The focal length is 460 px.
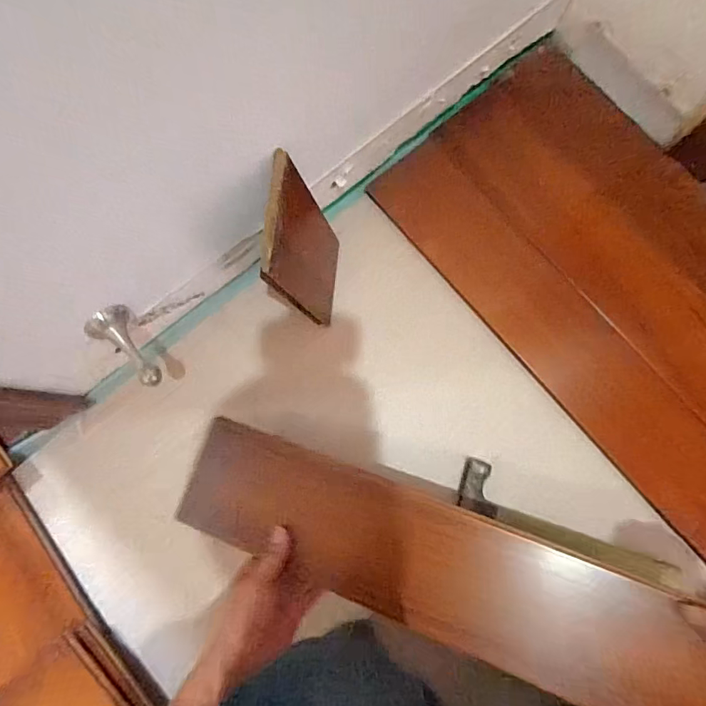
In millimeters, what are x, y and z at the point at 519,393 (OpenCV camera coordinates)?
(229, 55, 628)

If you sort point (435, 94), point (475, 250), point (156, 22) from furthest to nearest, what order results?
point (475, 250), point (435, 94), point (156, 22)

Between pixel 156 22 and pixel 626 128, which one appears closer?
pixel 156 22

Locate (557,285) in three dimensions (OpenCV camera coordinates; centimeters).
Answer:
(28.7, -9.4, 64.3)

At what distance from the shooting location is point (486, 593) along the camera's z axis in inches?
18.65

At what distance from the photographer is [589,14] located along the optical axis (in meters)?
0.65

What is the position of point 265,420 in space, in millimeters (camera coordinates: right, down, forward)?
(-118, 91, 617)

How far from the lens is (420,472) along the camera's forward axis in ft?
2.04

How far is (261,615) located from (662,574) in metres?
0.49

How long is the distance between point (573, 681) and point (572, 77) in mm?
788

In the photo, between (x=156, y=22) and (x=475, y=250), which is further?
(x=475, y=250)

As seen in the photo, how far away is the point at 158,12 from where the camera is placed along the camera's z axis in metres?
0.52

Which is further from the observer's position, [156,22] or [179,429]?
[179,429]

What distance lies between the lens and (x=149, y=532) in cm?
61.3

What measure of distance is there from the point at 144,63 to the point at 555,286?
0.59m

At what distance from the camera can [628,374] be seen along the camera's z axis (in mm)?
628

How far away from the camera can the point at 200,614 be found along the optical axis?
59.0 cm

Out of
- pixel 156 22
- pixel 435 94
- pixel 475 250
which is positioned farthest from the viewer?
pixel 475 250

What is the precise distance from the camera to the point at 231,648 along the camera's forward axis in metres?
0.44

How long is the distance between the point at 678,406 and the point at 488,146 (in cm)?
45.1

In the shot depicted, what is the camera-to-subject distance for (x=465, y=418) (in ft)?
2.09

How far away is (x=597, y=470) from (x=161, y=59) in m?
0.75

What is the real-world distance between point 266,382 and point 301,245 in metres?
0.21
